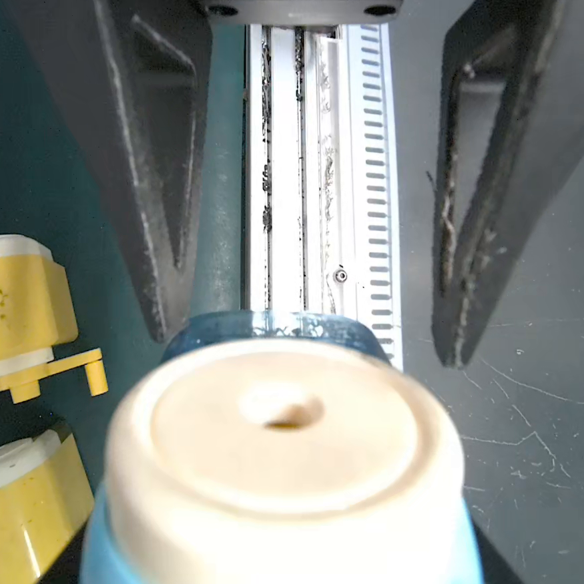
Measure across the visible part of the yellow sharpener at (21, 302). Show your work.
True span ≈ 7.8 cm
Edge pixels: (7, 234), (39, 380)
Span in the image = √((39 − 7)² + (380 − 234)²) = 149 px
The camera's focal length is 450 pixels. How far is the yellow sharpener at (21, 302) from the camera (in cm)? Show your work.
Distance from the camera = focal length × true span ÷ span in the image = 450 × 7.8 ÷ 149 = 23.6 cm
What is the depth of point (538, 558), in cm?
36.7
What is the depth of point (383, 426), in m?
0.063
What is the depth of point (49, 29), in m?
0.069
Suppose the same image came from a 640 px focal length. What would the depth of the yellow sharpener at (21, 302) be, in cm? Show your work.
Distance from the camera = focal length × true span ÷ span in the image = 640 × 7.8 ÷ 149 = 33.5 cm
